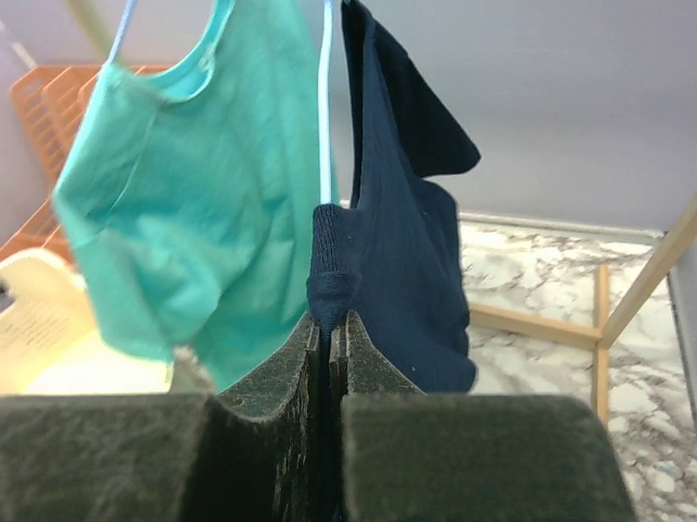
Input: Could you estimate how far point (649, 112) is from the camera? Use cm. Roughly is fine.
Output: 57 centimetres
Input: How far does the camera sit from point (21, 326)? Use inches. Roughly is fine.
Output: 25 inches
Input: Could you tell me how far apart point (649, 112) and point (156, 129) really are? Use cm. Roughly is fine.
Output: 61 centimetres
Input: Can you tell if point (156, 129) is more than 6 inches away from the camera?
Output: yes
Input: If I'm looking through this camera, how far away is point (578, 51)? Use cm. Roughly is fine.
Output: 53 centimetres
